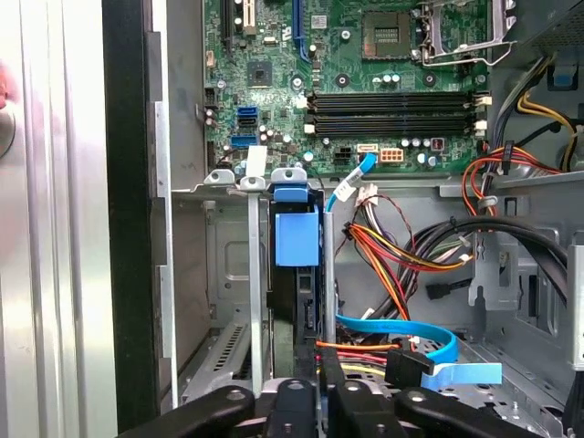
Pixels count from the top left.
How far off is the surface at (x=546, y=181) from whoever took this picture? [cm] Round it.
Answer:
Approx. 23 cm
What's the distance to the surface at (x=520, y=252) from the camera position? [cm] Round it.
Answer:
Approx. 32 cm
I want to know how far the surface at (x=520, y=252) is from the surface at (x=276, y=412). [cm] Round it.
Answer:
Approx. 31 cm
What is the depth value of the surface at (x=375, y=74)? [cm] Round it.
Answer:
Approx. 31 cm
Could you tell me how far apart the surface at (x=546, y=181) and the surface at (x=206, y=148) really are? [cm] Round it.
Answer:
Approx. 26 cm
Checking: how far is the surface at (x=206, y=148) from my camera right now? [cm] Round it.
Answer:
Approx. 32 cm
